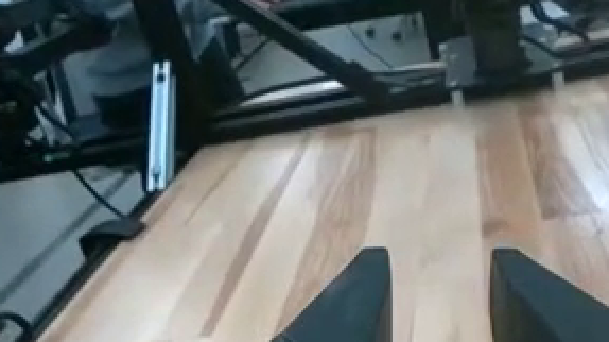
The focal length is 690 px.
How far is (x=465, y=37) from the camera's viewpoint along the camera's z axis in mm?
789

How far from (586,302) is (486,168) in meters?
0.506

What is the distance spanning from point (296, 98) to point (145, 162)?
191 mm

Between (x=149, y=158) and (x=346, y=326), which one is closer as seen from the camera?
(x=346, y=326)

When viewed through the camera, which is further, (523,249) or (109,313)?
(109,313)

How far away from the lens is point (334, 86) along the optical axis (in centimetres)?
84.2

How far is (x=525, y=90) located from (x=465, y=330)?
0.408 meters

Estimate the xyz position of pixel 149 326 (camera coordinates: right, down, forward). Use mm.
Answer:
(-105, 106, 489)

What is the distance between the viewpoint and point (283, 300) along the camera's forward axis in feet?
1.551

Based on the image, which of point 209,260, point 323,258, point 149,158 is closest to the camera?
point 323,258

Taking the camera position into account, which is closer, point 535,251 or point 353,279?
point 353,279

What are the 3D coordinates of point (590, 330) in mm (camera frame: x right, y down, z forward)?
(32, 18, 74)

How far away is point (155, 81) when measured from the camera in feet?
2.585

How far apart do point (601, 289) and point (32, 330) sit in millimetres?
395

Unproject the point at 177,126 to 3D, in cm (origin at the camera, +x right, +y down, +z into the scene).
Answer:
(-14.3, -5.2, 81.0)

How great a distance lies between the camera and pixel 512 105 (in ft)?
2.277

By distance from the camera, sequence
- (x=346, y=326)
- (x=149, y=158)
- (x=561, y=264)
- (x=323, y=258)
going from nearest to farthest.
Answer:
(x=346, y=326)
(x=561, y=264)
(x=323, y=258)
(x=149, y=158)

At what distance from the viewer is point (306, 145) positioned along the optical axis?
74.9cm

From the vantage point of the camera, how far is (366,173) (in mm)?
638

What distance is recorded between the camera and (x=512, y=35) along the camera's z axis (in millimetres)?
707

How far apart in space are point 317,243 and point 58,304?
20.6 cm

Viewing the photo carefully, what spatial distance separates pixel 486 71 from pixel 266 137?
261mm

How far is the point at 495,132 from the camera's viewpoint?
2.103 feet
